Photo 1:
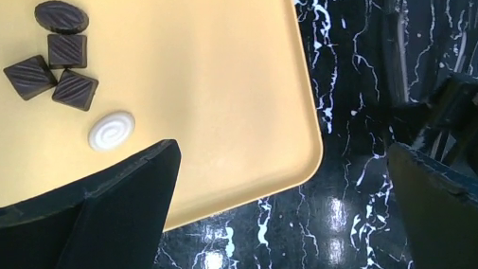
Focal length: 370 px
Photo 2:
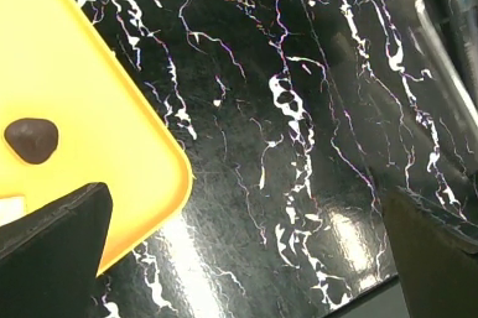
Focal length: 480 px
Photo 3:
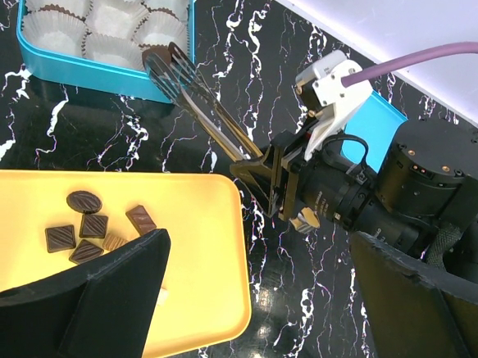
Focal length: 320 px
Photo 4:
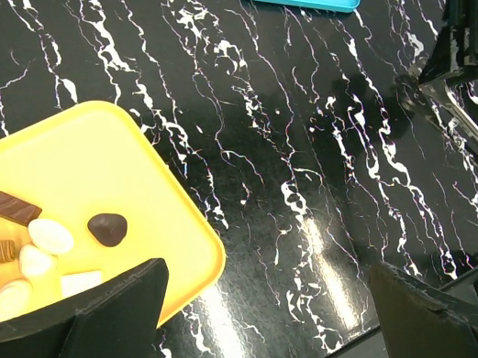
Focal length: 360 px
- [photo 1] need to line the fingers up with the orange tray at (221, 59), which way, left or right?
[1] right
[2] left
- [2]
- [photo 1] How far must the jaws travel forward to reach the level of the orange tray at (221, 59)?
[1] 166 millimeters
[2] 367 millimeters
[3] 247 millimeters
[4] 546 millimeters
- [1]
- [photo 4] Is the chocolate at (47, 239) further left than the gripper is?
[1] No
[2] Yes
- [2]
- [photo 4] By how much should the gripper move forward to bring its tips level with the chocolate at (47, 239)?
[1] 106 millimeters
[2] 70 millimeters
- [1]
